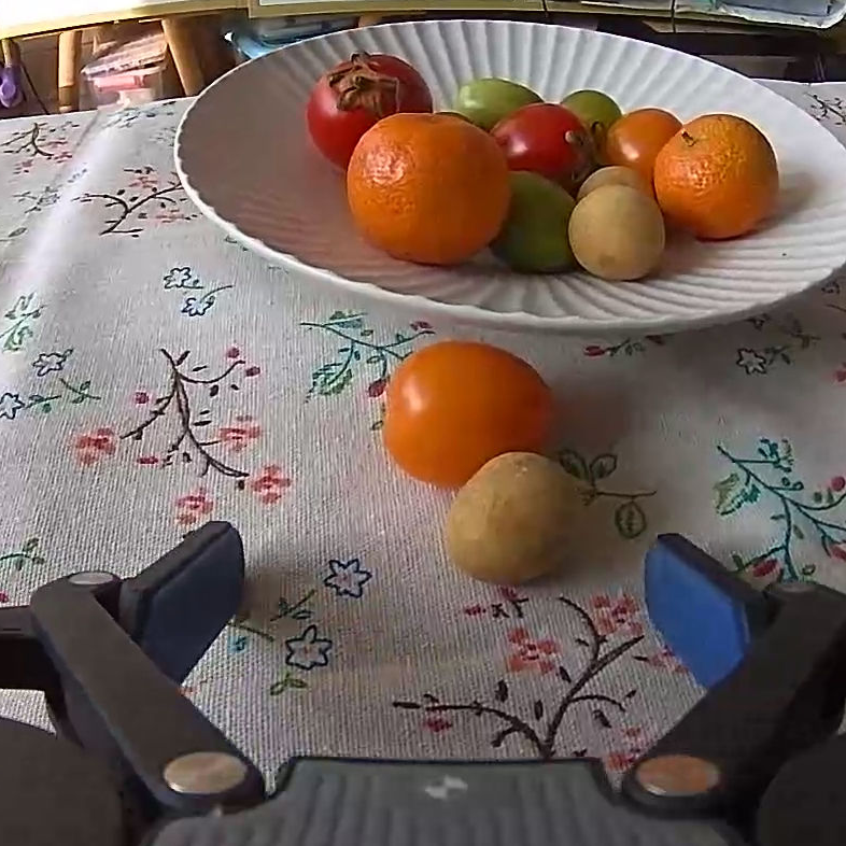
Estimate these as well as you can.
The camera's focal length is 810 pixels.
Question: The white ribbed plate — depth? Answer in a sentence.
Answer: The white ribbed plate lies at roughly 0.225m from the camera.

Question: The tan round fruit @ [507, 525] — how wide is it in reality? Answer in a sentence.
Answer: The estimated width of the tan round fruit @ [507, 525] is 0.023m.

Question: How far back from the lens is the orange tomato @ [459, 404]? Answer in a sentence.
Answer: The estimated depth of the orange tomato @ [459, 404] from the camera is 0.163m.

